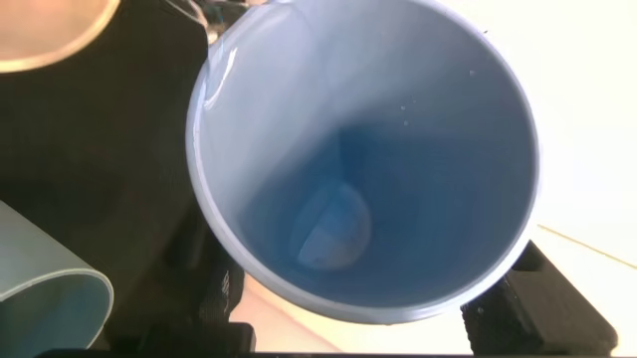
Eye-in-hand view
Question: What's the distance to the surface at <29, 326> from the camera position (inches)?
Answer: The surface at <29, 326> sits about 6.8 in away.

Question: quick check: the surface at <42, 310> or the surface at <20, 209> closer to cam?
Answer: The surface at <42, 310> is closer to the camera.

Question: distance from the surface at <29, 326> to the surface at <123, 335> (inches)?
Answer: roughly 6.6 in

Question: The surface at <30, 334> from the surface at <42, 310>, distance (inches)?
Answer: ~0.5 in

